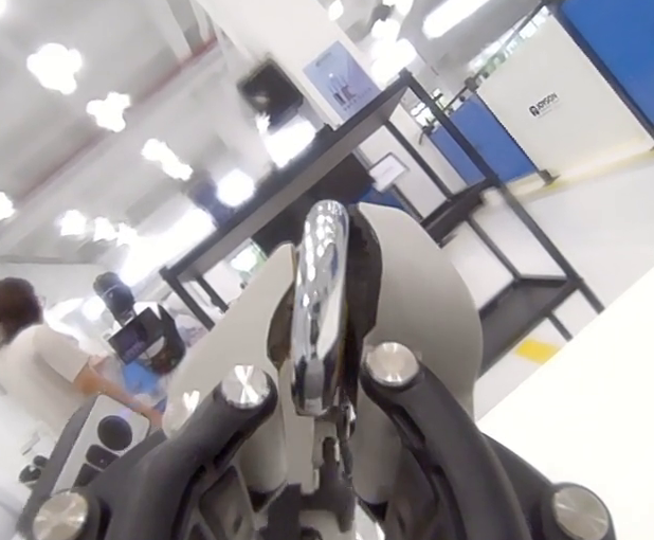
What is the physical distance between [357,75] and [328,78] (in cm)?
20.0

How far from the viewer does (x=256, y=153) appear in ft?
19.765

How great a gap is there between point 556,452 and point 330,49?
3350 mm

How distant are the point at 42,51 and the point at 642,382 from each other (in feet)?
15.591

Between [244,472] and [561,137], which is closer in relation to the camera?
[244,472]

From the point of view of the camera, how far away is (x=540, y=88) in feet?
10.046

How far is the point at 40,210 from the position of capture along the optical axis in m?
5.678

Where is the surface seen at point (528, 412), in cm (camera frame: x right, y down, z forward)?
(22.2, 15.4, 55.6)

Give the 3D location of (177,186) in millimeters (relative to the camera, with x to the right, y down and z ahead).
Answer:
(-1863, -1069, 6355)

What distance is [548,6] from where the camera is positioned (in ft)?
8.463

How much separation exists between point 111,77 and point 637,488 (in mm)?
5435

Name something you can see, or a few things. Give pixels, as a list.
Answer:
- chrome shackle [316,311]

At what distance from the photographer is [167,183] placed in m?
6.331

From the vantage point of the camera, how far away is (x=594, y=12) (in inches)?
95.14

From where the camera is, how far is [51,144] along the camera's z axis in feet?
16.837

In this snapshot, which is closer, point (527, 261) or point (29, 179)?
point (527, 261)

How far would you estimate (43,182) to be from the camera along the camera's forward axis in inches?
218.24

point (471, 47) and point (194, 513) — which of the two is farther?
point (471, 47)
